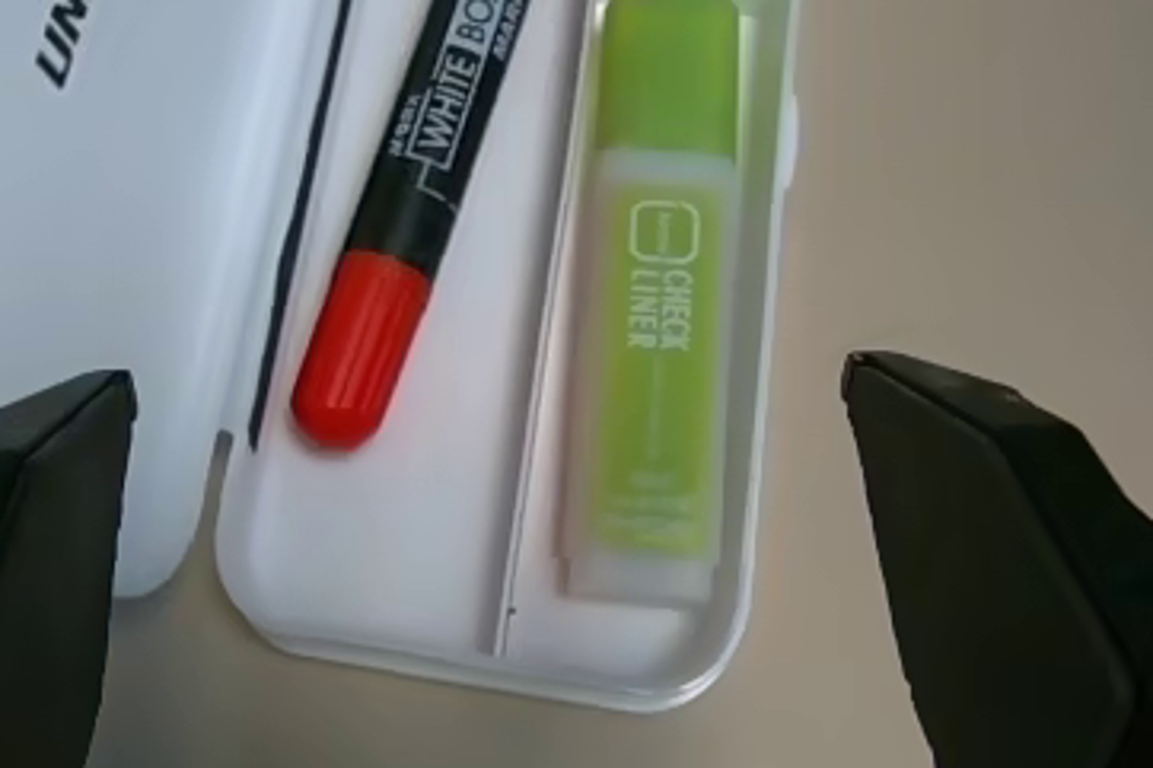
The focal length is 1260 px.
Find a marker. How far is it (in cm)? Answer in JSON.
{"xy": [406, 215], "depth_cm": 21.4}
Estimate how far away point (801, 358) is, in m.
0.222
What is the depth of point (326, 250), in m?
0.225
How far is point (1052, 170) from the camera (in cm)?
23.4
